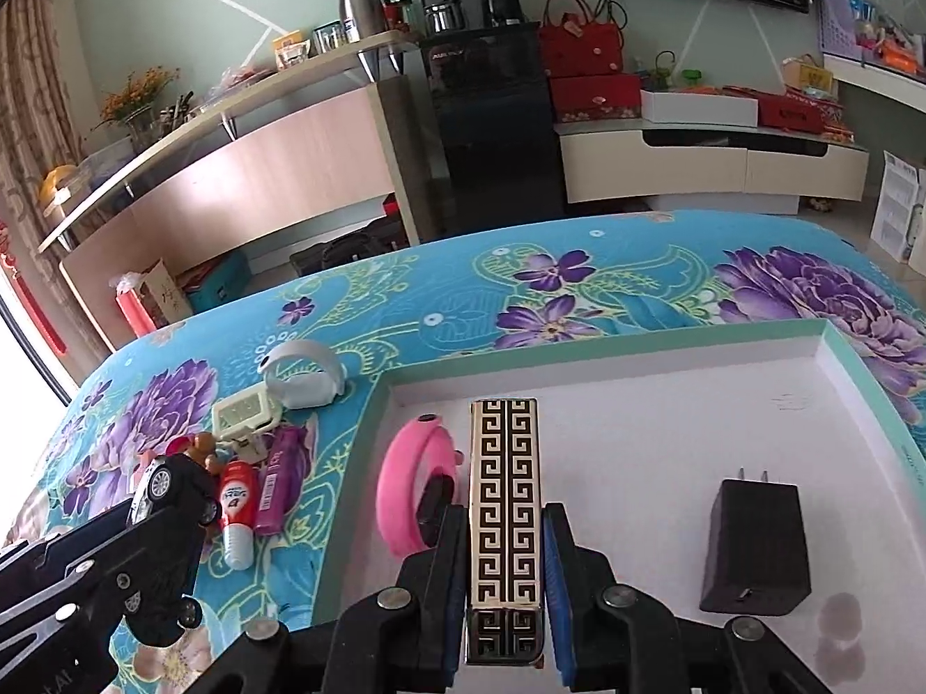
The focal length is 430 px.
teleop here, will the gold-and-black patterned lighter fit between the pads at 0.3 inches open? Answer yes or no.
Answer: no
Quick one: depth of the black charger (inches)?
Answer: 5.1 inches
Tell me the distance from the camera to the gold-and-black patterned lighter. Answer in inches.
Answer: 4.1 inches
